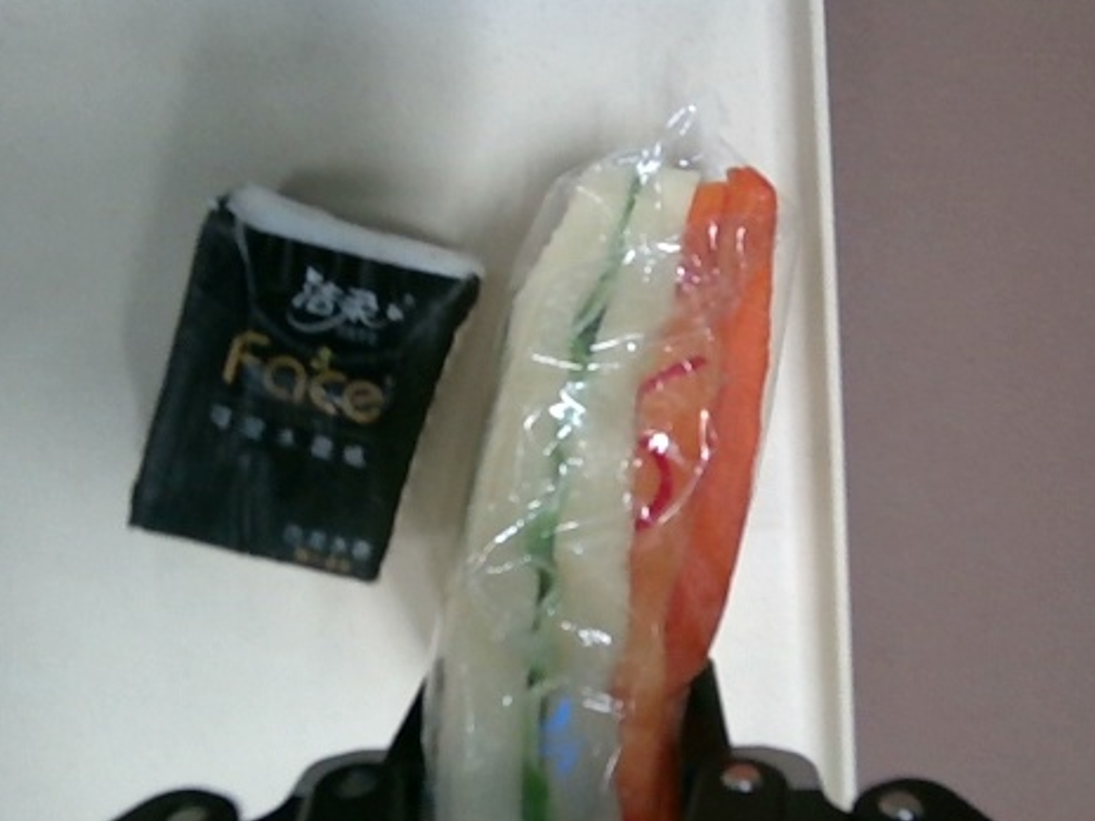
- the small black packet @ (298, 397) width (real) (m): 0.051
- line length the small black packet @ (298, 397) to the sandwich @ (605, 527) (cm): 7.8
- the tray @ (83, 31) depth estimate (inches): 7.4
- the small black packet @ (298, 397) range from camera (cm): 18.4
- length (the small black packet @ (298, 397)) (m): 0.072
